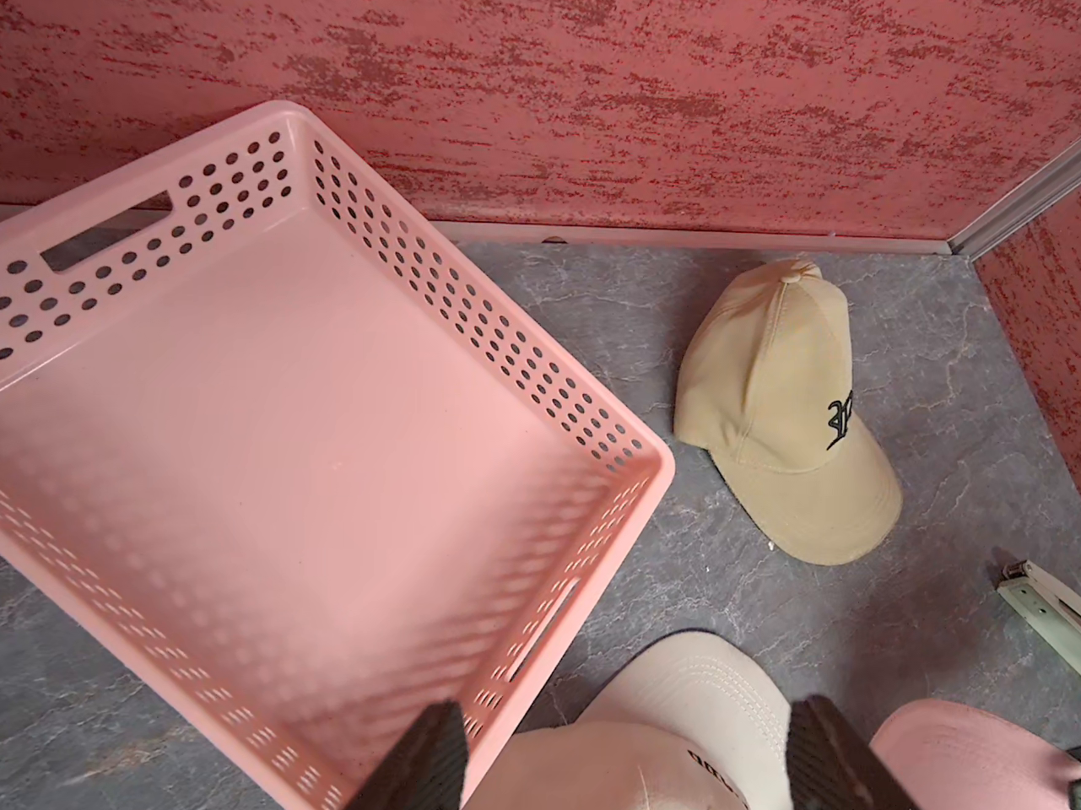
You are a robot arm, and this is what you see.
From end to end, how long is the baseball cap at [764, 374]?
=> approx. 0.233 m
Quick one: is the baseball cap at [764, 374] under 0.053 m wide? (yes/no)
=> no
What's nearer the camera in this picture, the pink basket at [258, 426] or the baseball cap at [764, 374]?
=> the pink basket
